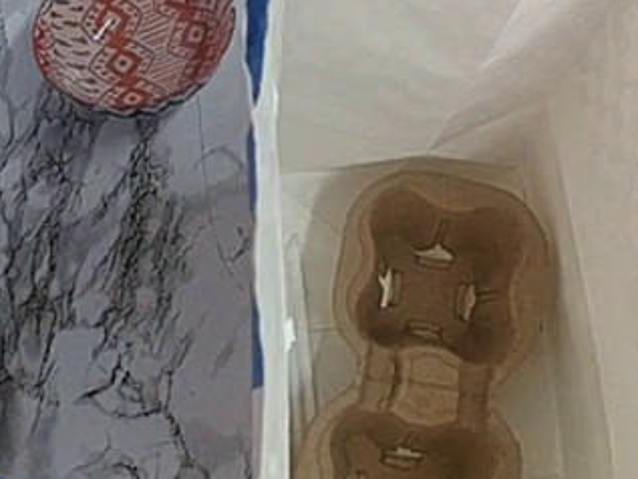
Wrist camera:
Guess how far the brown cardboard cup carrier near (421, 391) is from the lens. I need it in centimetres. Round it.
31 cm.
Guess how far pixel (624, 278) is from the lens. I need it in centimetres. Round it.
28 cm.
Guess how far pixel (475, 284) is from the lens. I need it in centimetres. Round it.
37 cm.
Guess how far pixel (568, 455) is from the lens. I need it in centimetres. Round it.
34 cm.
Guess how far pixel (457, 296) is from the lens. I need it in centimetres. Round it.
37 cm.
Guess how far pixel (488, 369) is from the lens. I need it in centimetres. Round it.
32 cm.
